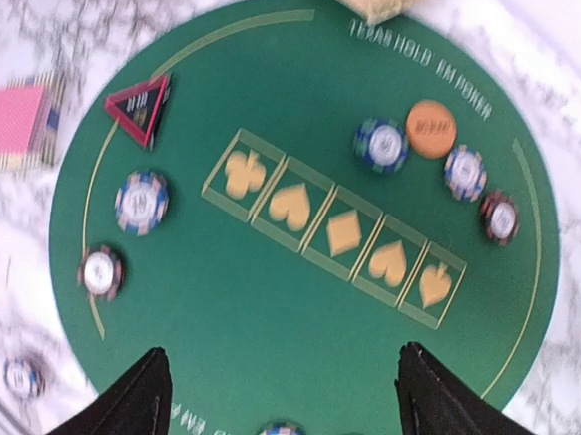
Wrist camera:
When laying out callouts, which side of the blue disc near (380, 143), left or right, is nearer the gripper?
Left.
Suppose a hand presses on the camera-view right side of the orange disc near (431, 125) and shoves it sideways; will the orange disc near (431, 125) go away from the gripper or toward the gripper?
Toward the gripper.
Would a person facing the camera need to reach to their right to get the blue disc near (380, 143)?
No.
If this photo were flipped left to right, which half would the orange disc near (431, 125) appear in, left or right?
Left.
